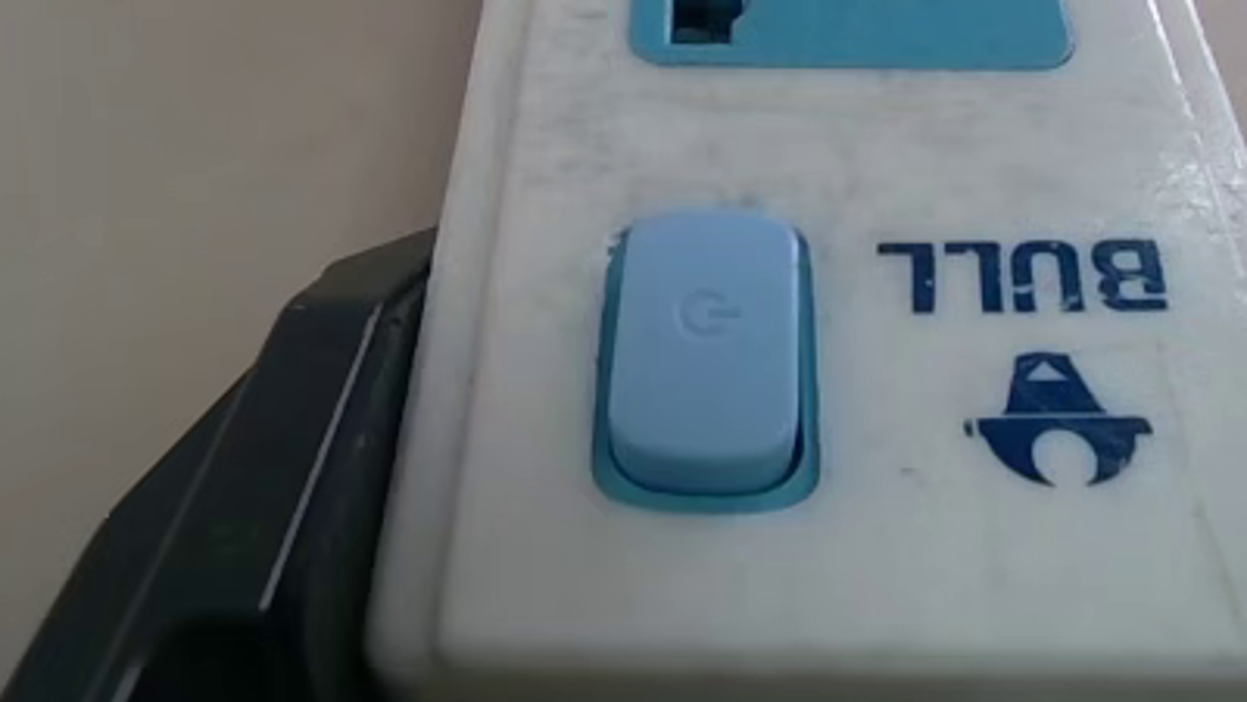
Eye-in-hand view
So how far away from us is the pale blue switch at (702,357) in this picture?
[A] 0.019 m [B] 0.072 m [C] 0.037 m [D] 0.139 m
B
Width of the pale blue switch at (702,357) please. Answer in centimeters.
1.3 cm
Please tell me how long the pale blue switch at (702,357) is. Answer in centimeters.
1.9 cm
